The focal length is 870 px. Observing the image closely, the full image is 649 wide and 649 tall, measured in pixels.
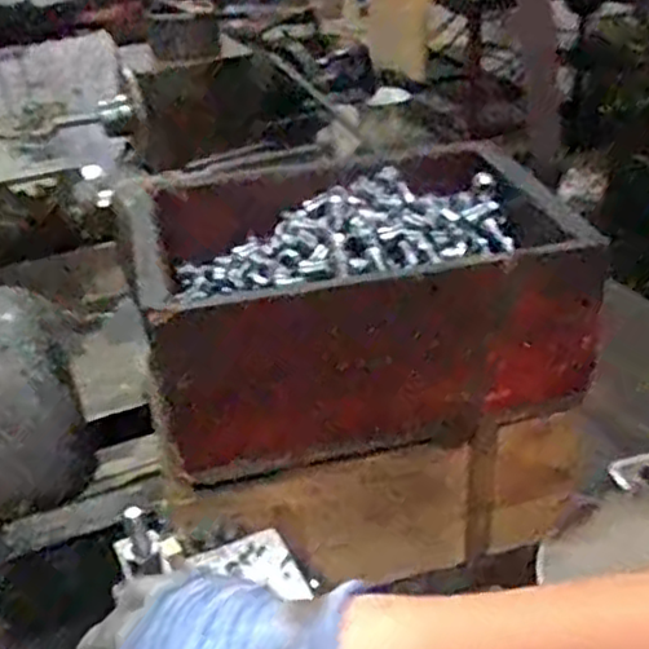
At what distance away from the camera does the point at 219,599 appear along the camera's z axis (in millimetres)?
377

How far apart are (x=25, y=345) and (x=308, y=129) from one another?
0.834 meters

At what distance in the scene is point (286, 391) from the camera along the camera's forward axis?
0.701 m

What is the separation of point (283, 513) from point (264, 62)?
846 millimetres

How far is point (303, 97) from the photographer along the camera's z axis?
4.536ft

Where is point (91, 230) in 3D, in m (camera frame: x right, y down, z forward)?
(-0.334, -0.133, 1.257)

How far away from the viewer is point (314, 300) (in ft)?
2.201

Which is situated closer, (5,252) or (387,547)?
(387,547)

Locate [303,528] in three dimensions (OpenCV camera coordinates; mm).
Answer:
(-18, 173, 727)

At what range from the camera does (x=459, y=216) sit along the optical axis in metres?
0.773

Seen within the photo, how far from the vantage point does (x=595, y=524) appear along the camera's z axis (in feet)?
2.085

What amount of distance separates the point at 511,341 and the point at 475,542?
0.199 metres

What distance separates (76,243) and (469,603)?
1012mm

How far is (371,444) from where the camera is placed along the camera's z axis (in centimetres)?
72.1

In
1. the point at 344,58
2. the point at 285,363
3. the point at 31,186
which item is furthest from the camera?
the point at 344,58

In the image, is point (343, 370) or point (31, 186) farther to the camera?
point (31, 186)

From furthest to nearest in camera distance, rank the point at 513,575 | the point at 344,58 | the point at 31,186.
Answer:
the point at 344,58, the point at 31,186, the point at 513,575

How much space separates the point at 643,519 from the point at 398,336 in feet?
0.754

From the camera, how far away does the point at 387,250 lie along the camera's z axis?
29.12 inches

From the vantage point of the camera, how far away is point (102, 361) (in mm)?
1239

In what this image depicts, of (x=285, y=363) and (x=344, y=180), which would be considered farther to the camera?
(x=344, y=180)

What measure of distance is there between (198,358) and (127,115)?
29.43 inches

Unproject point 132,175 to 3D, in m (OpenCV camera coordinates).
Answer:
(-0.310, -0.240, 1.422)
